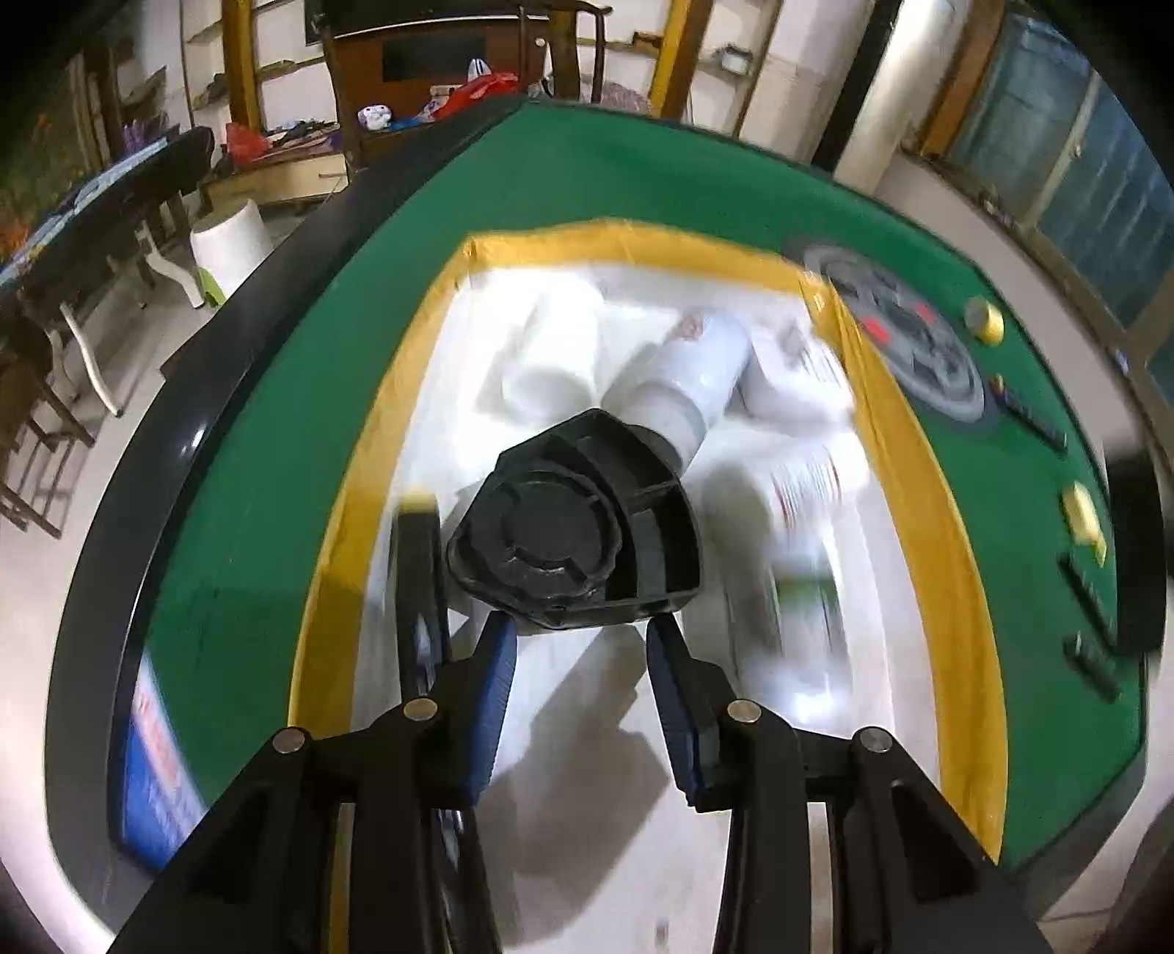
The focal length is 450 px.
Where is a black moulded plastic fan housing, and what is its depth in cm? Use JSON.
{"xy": [580, 528], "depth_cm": 10.6}
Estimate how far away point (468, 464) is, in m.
0.145
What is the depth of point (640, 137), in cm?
37.8
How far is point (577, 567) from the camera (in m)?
0.101
